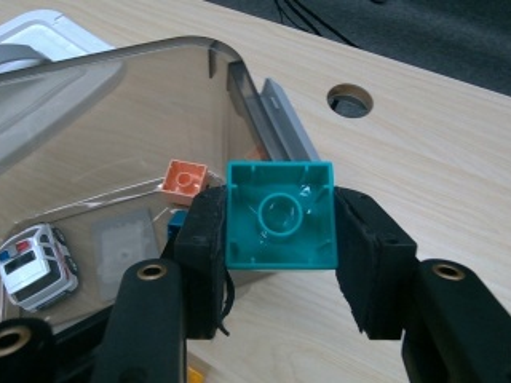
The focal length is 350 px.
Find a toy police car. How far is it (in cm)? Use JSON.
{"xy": [37, 265], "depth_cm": 23.8}
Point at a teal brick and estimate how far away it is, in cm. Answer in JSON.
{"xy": [280, 216], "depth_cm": 10.1}
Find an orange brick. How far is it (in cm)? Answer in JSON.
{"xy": [182, 176], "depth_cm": 29.3}
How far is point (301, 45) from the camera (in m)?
0.411
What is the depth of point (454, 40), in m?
1.354
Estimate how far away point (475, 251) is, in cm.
29.1
